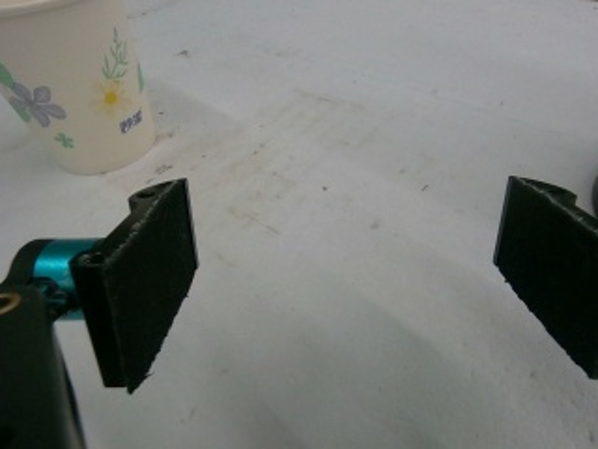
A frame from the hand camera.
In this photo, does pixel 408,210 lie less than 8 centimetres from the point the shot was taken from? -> no
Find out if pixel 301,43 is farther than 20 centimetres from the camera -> yes
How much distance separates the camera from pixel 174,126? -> The camera is 23.5 centimetres from pixel 174,126.
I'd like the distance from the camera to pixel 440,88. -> Its depth is about 23.9 centimetres.
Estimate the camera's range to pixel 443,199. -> Its depth is about 17.3 centimetres.
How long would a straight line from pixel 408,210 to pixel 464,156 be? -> Roughly 4.8 centimetres in a straight line.
